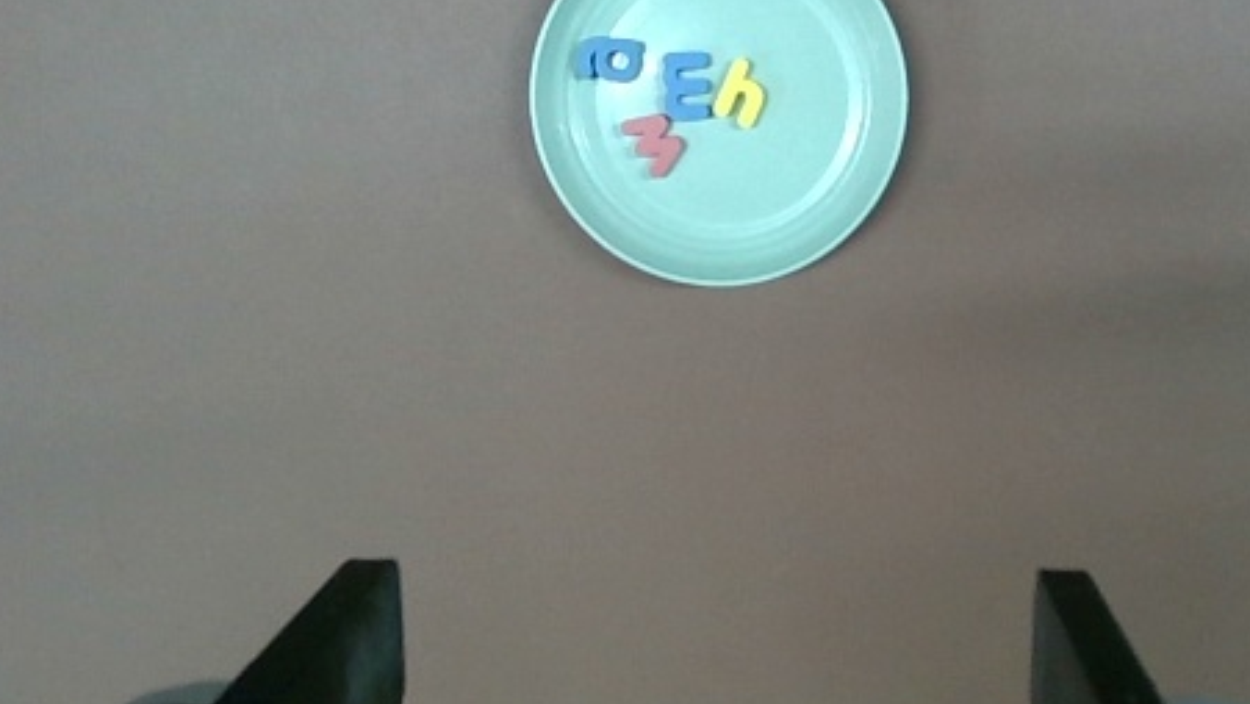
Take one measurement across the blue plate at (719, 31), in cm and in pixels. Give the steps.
Physical size: about 19.9 cm
Edges: (530, 97), (904, 97)
Size in the image = 904 - 530 = 374 px
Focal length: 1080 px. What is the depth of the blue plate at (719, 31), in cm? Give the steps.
Depth = focal length * physical size / size in the image = 1080 * 19.9 / 374 = 57.5 cm
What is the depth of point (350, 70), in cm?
58.8
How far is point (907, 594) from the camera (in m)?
0.633
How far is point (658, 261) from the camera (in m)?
0.586
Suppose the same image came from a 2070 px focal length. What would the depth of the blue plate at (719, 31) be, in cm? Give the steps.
Depth = focal length * physical size / size in the image = 2070 * 19.9 / 374 = 110.1 cm
